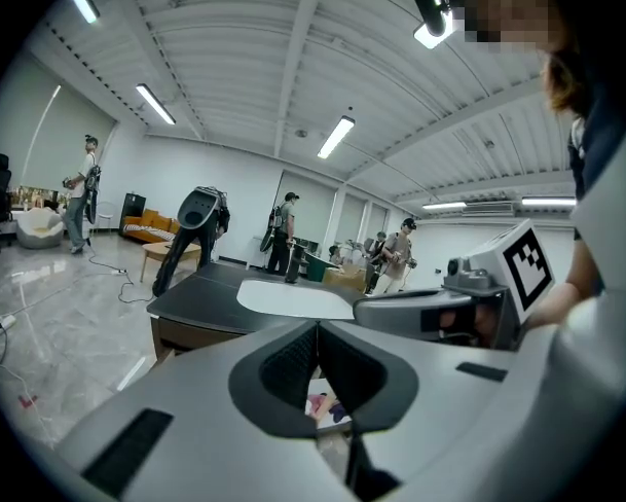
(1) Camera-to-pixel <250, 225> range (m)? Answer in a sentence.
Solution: Relative to the camera, pixel <250, 225> sits at a depth of 3.53 meters.
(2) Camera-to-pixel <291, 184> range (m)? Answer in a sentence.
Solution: Relative to the camera, pixel <291, 184> sits at a depth of 3.81 meters.
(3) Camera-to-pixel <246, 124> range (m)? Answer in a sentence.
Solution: Relative to the camera, pixel <246, 124> sits at a depth of 2.42 meters.
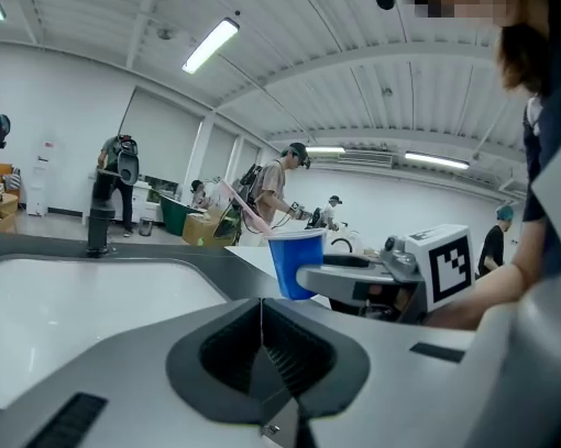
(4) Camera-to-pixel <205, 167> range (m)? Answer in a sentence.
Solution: Relative to the camera, pixel <205, 167> sits at a depth of 3.47 meters.
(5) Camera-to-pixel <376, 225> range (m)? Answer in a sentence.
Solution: Relative to the camera, pixel <376, 225> sits at a depth of 3.91 meters.
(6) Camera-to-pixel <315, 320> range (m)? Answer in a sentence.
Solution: Relative to the camera, pixel <315, 320> sits at a depth of 0.08 meters.
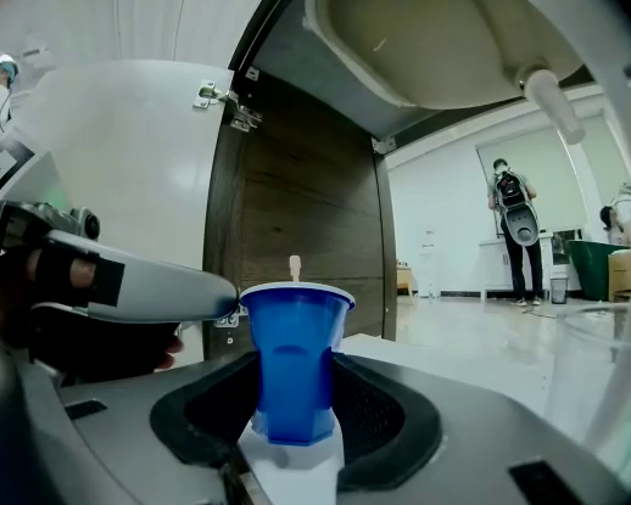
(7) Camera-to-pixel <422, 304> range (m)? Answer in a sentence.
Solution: Relative to the camera, pixel <422, 304> sits at a depth of 2.11 meters.
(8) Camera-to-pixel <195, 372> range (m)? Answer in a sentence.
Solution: Relative to the camera, pixel <195, 372> sits at a depth of 0.06 meters.
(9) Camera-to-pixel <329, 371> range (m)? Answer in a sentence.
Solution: Relative to the camera, pixel <329, 371> sits at a depth of 0.09 meters.
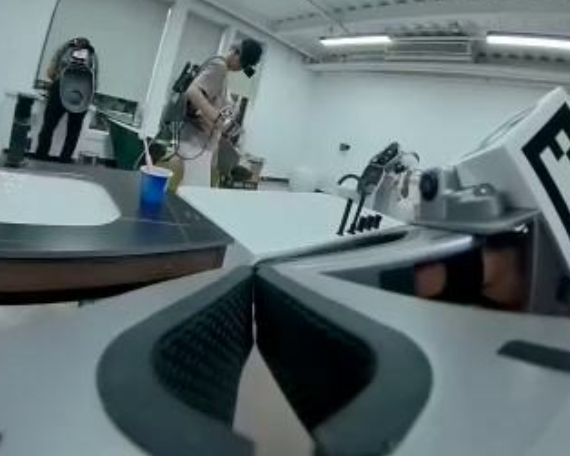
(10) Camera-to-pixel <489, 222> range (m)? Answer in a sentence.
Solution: Relative to the camera, pixel <489, 222> sits at a depth of 0.13 meters.
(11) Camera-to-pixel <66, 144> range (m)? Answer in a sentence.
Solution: Relative to the camera, pixel <66, 144> sits at a depth of 2.28 meters.
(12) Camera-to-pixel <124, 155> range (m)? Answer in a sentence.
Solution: Relative to the camera, pixel <124, 155> sits at a depth of 2.91 meters.
